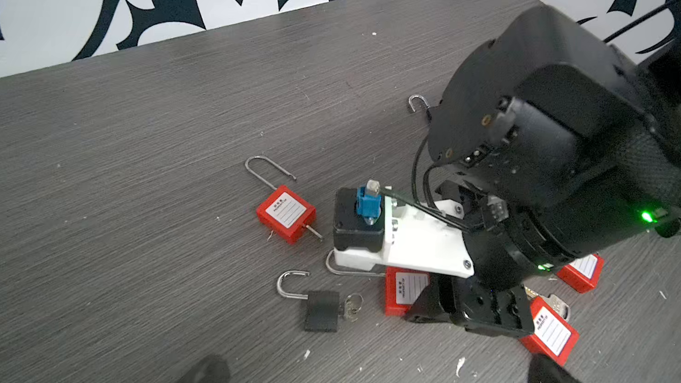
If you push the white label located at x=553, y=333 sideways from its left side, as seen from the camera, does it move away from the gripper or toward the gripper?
away from the gripper

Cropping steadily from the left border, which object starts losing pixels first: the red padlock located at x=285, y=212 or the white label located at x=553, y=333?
the red padlock

